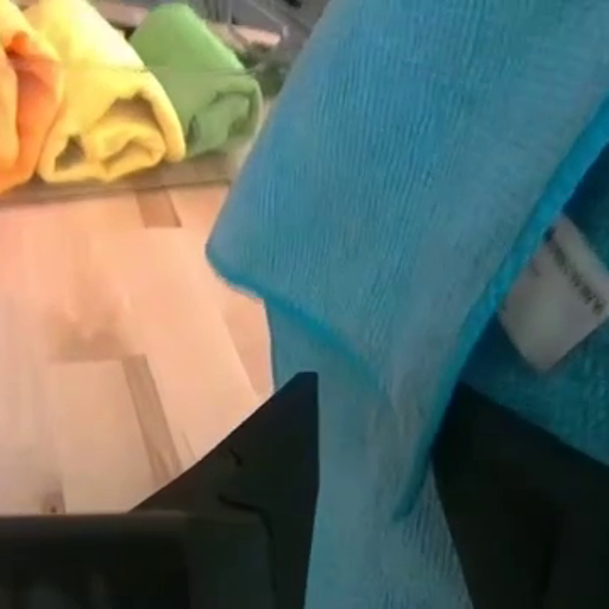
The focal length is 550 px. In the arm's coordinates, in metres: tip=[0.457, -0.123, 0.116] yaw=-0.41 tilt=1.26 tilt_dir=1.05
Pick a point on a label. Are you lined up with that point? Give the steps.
Label: at (560, 291)
Going straight down, the gripper lands at: (387, 394)
Offset right in the image ≈ 0.016 m
Offset up in the image ≈ -0.003 m
Image right, in the arm's axes = (cos(yaw), sin(yaw)) = (cos(-0.41), sin(-0.41)) = (0.917, -0.399)
Image up, in the arm's axes = (-sin(yaw), cos(yaw)) = (0.399, 0.917)
Move = offset right × image right + offset up × image up = 0.016 × (0.917, -0.399) + (-0.003) × (0.399, 0.917) = (0.013, -0.009) m
Target = tip + move = (0.457, -0.123) + (0.013, -0.009) = (0.470, -0.132) m
Distance to move = √(0.013² + (-0.009)²) = 0.016 m
Lined up (within 0.02 m)? 0.016 < 0.02, so yes
